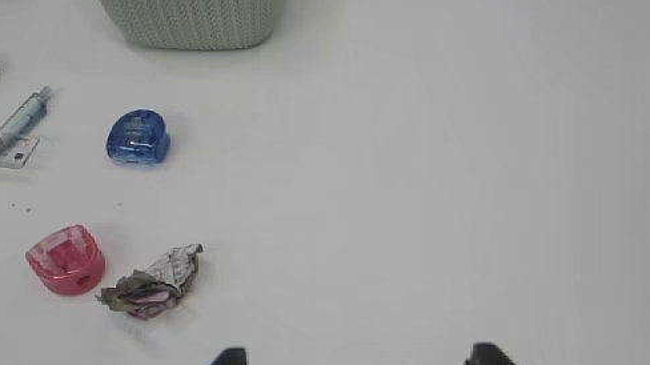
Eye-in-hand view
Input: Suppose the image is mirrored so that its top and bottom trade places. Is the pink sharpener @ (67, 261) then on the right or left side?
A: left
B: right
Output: A
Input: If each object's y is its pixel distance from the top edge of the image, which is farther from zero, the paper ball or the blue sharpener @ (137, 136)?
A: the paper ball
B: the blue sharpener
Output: A
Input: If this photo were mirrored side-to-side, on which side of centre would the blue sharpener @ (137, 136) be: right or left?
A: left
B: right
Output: B
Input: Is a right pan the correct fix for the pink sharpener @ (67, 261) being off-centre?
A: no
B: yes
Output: A
